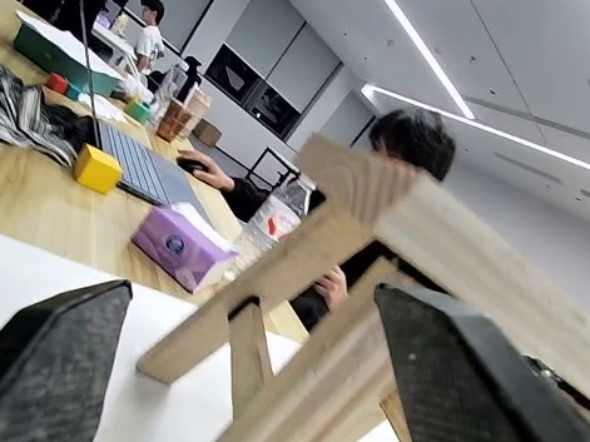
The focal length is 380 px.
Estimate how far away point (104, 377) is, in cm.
8.5
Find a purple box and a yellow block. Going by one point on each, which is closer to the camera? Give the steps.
Purple box: pixel (174, 236), depth ≈ 49.4 cm
Yellow block: pixel (99, 170), depth ≈ 55.3 cm
Depths: 49.4 < 55.3
Closer: purple box
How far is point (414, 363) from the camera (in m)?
0.079
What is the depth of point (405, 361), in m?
0.083
